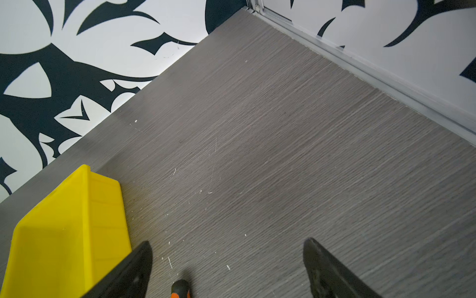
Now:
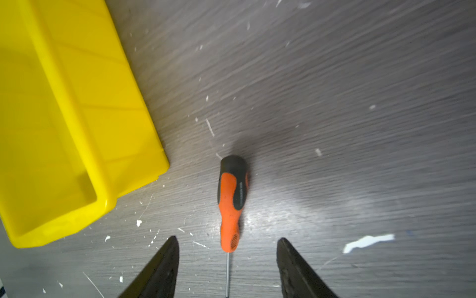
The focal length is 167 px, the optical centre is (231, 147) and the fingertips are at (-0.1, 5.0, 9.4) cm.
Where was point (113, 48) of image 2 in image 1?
[120, 221]
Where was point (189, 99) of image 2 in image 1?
[159, 245]
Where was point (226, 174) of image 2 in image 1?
[174, 294]
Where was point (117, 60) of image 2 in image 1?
[121, 228]
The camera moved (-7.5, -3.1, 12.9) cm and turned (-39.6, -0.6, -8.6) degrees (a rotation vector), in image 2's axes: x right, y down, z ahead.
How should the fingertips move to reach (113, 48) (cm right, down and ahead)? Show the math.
In image 1: (120, 221)
Lens distortion: small, but non-square pixels can throw off triangulation
Depth by eye ~ 16.2 cm
Right of the camera ~ -11.5 cm
Down from the camera ~ -9.0 cm
From the fingertips = (right, down, depth) - fingertips = (-11.5, -9.0, 16.2) - (-0.1, 5.0, 9.4) = (-11.4, -14.0, 6.8) cm
If I closed now, would that point be between the fingertips? no
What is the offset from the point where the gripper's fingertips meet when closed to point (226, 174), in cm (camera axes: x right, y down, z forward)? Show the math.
In image 1: (174, 294)
Lens distortion: small
Corrected for the turn = (174, 294) rotated by (39.6, 0.6, 8.6) degrees = (181, 145)
Shift in x = 181 - 226 = -45 px
Pixels from centre = 181 - 231 = -50 px
Depth = (focal length * move right - pixels from centre * move ahead) / shift = (167 * (-7.5) - (-50) * 12.9) / (-45) = (-1252.5 - (-645)) / (-45) = -607.5 / (-45) = 13.5 cm
Right of the camera ~ -0.4 cm
Down from the camera ~ 2.0 cm
From the fingertips = (right, down, depth) - fingertips = (-0.4, 2.0, 13.5) - (-0.1, 5.0, 9.4) = (-0.3, -3.0, 4.1) cm
If I closed now, would that point be between the fingertips? no
